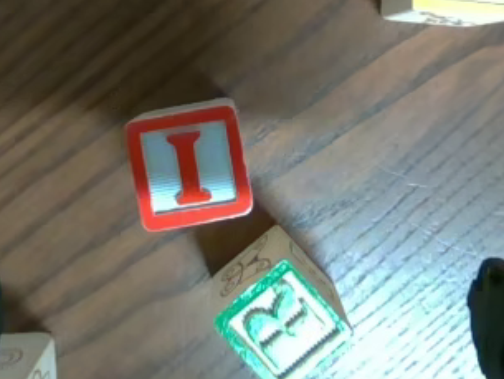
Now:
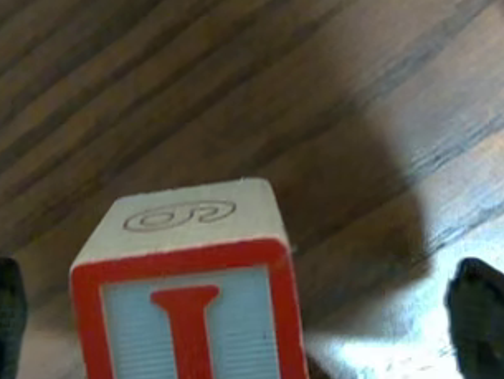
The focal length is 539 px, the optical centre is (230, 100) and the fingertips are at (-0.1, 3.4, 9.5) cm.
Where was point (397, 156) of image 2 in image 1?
[308, 83]
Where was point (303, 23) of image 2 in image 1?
[248, 7]
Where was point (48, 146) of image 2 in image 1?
[103, 84]
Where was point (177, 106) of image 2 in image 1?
[176, 59]
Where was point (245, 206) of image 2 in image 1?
[216, 103]
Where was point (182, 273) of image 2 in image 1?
[181, 125]
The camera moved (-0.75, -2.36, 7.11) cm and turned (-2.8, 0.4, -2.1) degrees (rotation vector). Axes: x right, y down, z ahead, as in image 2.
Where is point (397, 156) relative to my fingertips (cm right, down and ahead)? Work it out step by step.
Same point in image 1: (308, 83)
Lens distortion: small
Corrected for the turn = (308, 83) rotated by (2.8, -0.4, 2.1) degrees = (305, 59)
Parallax in y = 59 − 156 = -97 px
Pixels from centre = 59 − 100 = -41 px
Depth = (focal length × move down − pixels from centre × move ahead) / parallax = (539 × (-2.36) − (-41) × 7.11) / (-97) = (-1272.04 − (-291.51)) / (-97) = -980.53 / (-97) = 10.1 cm
Right of the camera = (x − centre x) × depth / focal length = (397 − 230) × 10.1 / 539 = 3.1 cm
Down from the camera = (y − centre y) × depth / focal length = (156 − 100) × 10.1 / 539 = 1.0 cm
From the fingertips = (right, down, depth) − fingertips = (3.1, 1.0, 10.1) − (-0.1, 3.4, 9.5) = (3.2, -2.4, 0.6) cm
If I closed now, would that point be between the fingertips? no
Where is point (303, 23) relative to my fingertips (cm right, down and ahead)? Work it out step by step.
Same point in image 1: (248, 7)
Lens distortion: small
Corrected for the turn = (248, 7) rotated by (2.8, -0.4, 2.1) degrees = (248, -20)
Parallax in x = 248 − 303 = -55 px
Pixels from centre = 248 − 230 = 18 px
Depth = (focal length × move right − pixels from centre × move ahead) / parallax = (539 × (-0.75) − 18 × 7.11) / (-55) = (-404.25 − 127.98) / (-55) = -532.23 / (-55) = 9.7 cm
Right of the camera = (x − centre x) × depth / focal length = (303 − 230) × 9.7 / 539 = 1.3 cm
Down from the camera = (y − centre y) × depth / focal length = (23 − 100) × 9.7 / 539 = -1.4 cm
From the fingertips = (right, down, depth) − fingertips = (1.3, -1.4, 9.7) − (-0.1, 3.4, 9.5) = (1.4, -4.8, 0.2) cm
If I closed now, would that point be between the fingertips? no
